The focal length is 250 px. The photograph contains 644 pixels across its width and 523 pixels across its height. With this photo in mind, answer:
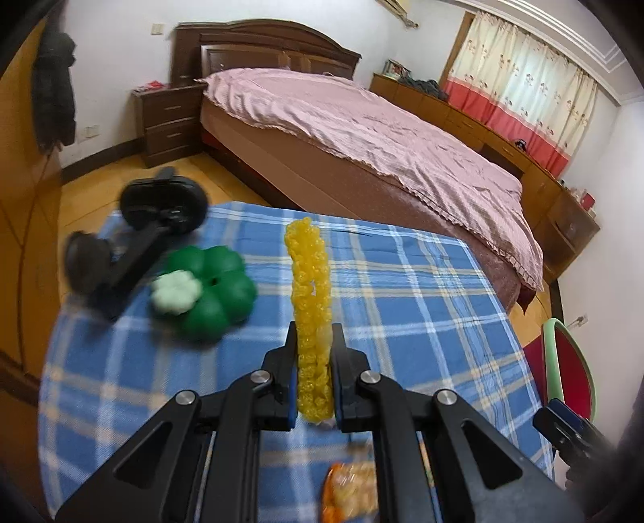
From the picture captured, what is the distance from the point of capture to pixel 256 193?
1228mm

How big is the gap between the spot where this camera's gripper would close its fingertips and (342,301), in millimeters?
114

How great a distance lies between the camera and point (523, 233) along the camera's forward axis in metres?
0.613

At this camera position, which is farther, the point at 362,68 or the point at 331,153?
the point at 362,68

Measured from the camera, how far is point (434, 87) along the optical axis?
2211 millimetres

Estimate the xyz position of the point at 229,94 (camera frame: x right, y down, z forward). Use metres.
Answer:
(-0.507, -0.971, 1.082)

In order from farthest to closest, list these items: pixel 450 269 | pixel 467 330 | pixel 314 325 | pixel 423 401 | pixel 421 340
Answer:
1. pixel 450 269
2. pixel 467 330
3. pixel 421 340
4. pixel 314 325
5. pixel 423 401

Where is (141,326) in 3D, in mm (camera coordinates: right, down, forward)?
(-153, 52, 168)

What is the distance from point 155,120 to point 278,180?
3.047 feet

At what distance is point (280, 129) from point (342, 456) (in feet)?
3.491

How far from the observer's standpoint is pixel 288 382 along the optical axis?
79mm

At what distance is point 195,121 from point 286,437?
1711 millimetres

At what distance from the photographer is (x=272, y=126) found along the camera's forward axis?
0.932 metres

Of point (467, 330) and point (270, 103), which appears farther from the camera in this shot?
point (270, 103)

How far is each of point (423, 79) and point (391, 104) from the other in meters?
1.409

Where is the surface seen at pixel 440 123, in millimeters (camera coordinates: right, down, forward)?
(1450, -1709, 2348)

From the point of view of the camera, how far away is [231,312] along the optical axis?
0.615 feet

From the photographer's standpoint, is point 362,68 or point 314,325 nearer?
point 314,325

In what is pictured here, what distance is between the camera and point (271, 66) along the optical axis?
1512mm

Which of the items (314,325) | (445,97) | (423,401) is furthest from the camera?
(445,97)

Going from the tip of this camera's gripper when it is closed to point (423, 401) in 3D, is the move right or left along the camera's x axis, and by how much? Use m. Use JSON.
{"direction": "right", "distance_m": 0.035}

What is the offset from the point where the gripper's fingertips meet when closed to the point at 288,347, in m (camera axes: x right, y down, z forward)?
(-0.012, -0.001, -0.032)

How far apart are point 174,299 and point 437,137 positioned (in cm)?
179.3

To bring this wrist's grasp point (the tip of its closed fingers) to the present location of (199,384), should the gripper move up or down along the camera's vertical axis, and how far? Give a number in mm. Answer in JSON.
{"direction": "down", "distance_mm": 54}

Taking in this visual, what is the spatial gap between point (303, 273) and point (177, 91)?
5.289 ft

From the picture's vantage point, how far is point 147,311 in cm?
17.9

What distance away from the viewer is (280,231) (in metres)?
0.288
